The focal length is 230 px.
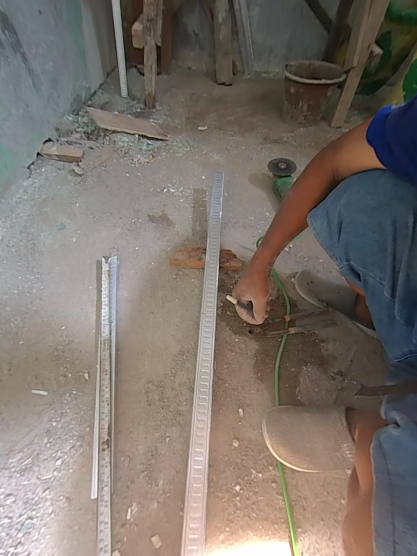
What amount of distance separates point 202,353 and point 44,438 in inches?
12.81

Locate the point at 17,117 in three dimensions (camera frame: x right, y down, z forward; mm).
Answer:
(-617, -518, 729)

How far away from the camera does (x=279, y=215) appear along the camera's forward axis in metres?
0.425

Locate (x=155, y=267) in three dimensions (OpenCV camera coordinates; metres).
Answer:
(-0.148, -0.030, 0.634)

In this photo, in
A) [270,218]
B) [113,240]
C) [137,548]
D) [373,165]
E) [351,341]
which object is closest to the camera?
[373,165]

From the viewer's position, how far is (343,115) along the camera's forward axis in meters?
1.083

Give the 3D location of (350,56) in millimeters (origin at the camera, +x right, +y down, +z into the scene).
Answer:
(572, -893, 910)

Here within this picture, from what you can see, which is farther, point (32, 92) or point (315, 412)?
point (32, 92)

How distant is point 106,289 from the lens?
1.848 feet

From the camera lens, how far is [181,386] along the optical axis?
481 millimetres

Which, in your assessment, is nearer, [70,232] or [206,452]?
[206,452]

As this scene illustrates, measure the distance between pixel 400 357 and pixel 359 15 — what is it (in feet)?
4.127

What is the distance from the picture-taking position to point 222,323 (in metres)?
0.560

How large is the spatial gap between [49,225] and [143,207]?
29.0 cm

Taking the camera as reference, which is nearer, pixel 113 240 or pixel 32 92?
pixel 113 240

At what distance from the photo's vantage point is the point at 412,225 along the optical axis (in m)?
0.268

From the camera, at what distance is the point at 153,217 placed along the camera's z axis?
74.8 cm

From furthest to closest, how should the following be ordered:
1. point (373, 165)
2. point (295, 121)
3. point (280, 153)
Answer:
point (295, 121), point (280, 153), point (373, 165)

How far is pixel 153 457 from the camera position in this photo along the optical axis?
0.417 meters

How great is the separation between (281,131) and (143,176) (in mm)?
723

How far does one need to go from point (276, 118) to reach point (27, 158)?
113.6 cm

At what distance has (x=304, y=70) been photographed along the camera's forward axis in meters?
1.006

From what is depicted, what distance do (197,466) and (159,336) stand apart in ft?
0.839
